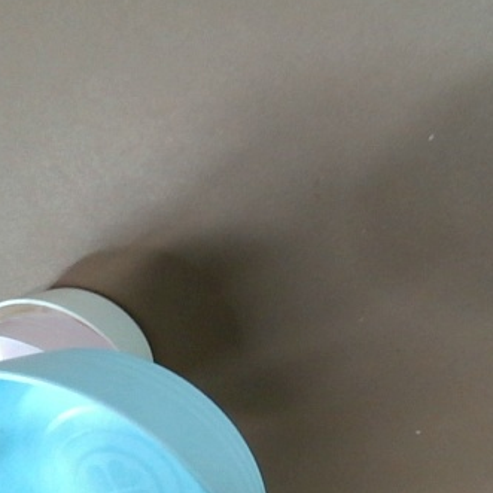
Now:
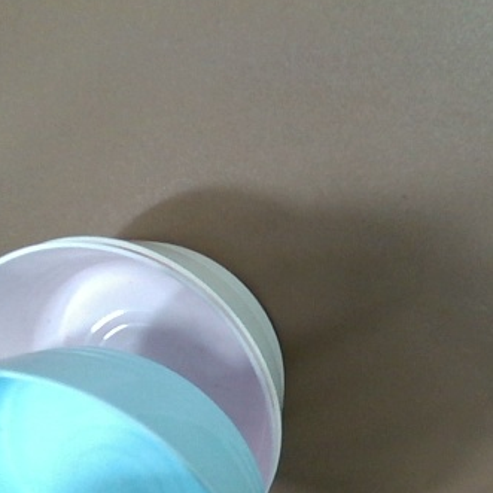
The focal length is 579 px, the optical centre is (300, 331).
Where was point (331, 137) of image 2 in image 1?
[164, 235]
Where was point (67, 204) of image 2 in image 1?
[19, 263]
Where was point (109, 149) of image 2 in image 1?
[41, 234]
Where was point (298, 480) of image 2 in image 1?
hidden
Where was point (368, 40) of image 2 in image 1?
[177, 186]
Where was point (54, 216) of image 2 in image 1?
[12, 269]
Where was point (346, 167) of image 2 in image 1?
[174, 251]
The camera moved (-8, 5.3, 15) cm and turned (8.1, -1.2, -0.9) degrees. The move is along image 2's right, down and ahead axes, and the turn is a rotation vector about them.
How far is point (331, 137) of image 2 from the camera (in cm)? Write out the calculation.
In image 1: (164, 235)
Lens distortion: small
Without the rotation = (164, 235) rotated by (-8.1, 1.2, 0.9) degrees = (179, 316)
Shift in y = 316 - 137 = 179 px
Pixels from centre = 316 - 331 = -15 px
Depth = (focal length × move down - pixels from centre × move ahead) / shift = (579 × 5.3 - (-15) × 15) / 179 = (3068.7 - (-225)) / 179 = 3293.7 / 179 = 18.4 cm
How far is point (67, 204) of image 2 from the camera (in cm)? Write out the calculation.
In image 1: (19, 263)
Lens distortion: small
Without the rotation = (19, 263) rotated by (-8.1, 1.2, 0.9) degrees = (36, 341)
Shift in y = 341 - 204 = 137 px
Pixels from centre = 341 - 331 = 10 px
Depth = (focal length × move down - pixels from centre × move ahead) / shift = (579 × 5.3 - 10 × 15) / 137 = (3068.7 - 150) / 137 = 2918.7 / 137 = 21.3 cm
